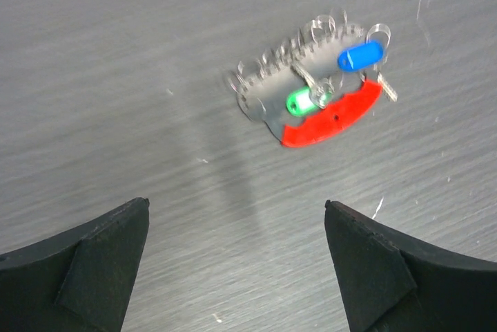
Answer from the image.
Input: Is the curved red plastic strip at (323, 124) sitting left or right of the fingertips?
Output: Right
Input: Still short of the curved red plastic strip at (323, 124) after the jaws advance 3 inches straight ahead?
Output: Yes
